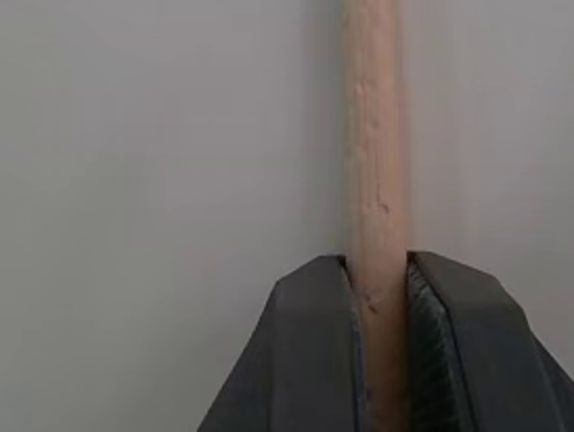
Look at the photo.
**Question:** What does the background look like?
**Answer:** A plain, pale grey surface

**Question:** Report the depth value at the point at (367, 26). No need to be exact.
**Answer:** The estimated depth of the point at (367, 26) from the camera is 11 centimeters.

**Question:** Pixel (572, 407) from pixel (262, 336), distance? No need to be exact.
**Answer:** Pixel (572, 407) and pixel (262, 336) sit about 3 centimeters from each other.

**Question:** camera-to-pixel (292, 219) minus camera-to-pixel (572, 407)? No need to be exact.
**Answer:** Depth-wise, pixel (292, 219) exceeds pixel (572, 407) by 4 centimeters.

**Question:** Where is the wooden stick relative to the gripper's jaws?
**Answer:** The wooden stick is between the two dark gripper jaws.

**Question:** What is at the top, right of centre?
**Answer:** A light brown wooden stick

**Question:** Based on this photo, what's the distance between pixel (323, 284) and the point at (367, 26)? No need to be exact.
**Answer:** Going straight from pixel (323, 284) to the point at (367, 26) covers 4 centimeters.

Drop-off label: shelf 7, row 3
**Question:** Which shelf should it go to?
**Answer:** Shelf 7

